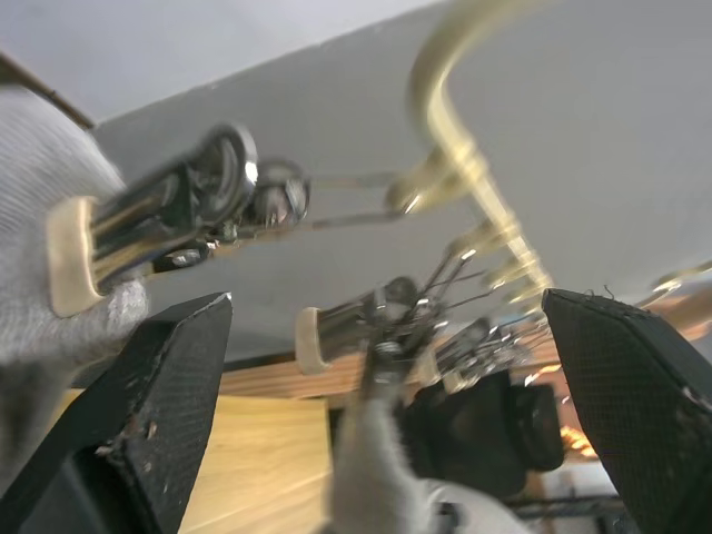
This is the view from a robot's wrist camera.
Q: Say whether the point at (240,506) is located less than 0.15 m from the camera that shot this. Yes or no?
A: No
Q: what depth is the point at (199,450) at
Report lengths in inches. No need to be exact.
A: 3 in
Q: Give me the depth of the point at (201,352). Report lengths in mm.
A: 83 mm
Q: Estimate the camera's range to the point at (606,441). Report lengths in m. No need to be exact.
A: 0.08 m
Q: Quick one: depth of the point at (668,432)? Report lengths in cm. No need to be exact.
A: 6 cm
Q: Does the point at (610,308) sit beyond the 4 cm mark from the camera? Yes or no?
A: Yes
